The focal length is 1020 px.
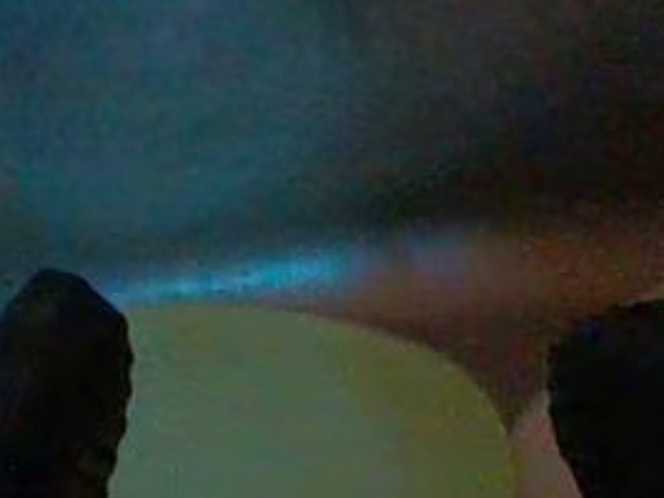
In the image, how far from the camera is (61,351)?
8.5cm

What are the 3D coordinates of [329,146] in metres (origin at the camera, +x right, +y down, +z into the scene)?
(-0.001, -0.036, 0.345)

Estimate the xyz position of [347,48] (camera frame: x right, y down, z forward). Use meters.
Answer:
(0.005, -0.065, 0.326)

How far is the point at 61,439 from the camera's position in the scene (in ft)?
0.253

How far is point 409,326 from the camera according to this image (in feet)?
1.168

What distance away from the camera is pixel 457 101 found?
1.100 feet

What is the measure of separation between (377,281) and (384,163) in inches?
1.74

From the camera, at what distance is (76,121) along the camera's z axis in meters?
0.339

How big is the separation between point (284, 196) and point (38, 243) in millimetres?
91

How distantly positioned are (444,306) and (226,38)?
12.1 centimetres

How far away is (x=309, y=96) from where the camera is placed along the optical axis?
33.5 cm

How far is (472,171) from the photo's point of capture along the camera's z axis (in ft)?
1.144

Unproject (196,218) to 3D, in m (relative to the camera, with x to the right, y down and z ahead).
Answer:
(-0.049, -0.011, 0.359)

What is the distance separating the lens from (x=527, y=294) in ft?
1.162

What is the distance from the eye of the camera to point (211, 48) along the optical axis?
32.7cm

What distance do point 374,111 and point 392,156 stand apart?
0.018 m
